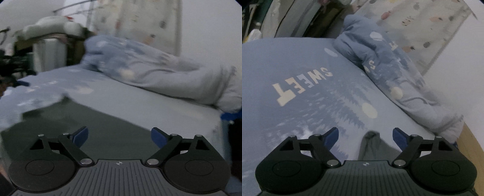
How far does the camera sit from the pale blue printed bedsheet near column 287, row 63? Roughly 28.9 centimetres.
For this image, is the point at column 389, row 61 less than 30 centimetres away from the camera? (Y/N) N.
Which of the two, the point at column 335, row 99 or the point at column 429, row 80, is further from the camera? The point at column 429, row 80.
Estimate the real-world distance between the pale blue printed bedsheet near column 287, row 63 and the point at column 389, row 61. Roughly 54.9 centimetres.
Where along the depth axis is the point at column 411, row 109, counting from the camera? Roughly 69.3 centimetres.
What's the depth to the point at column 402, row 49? Roughly 106.6 centimetres.
